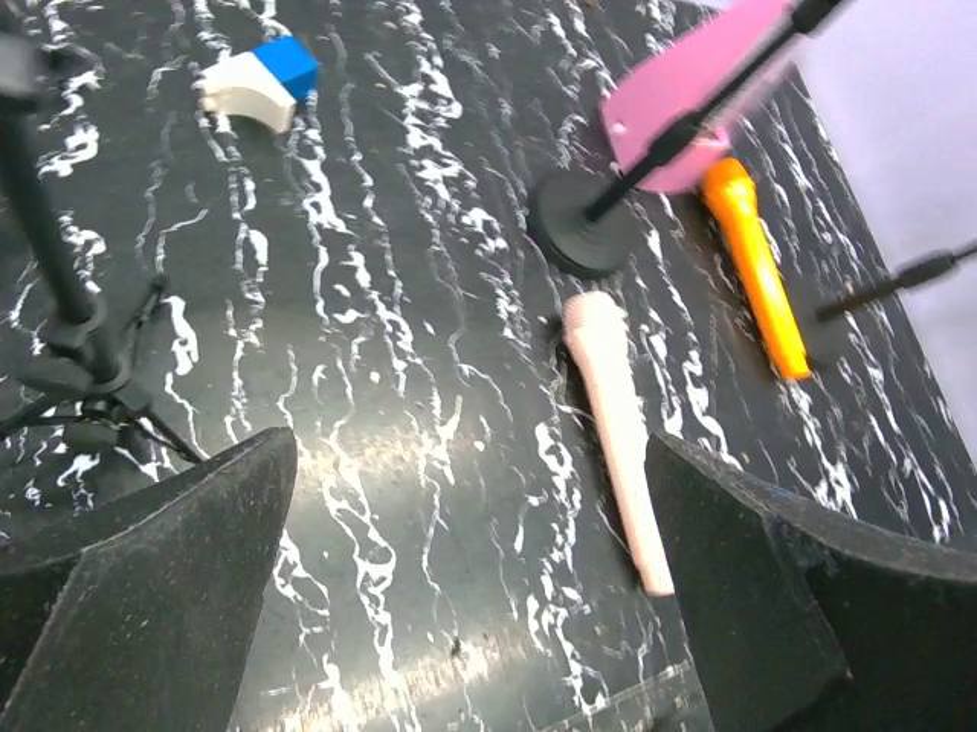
Prompt: I want to know the distance between the gripper fingertips and the pale pink-cream microphone at <596, 331>. Use cm.
Response: 33.5 cm.

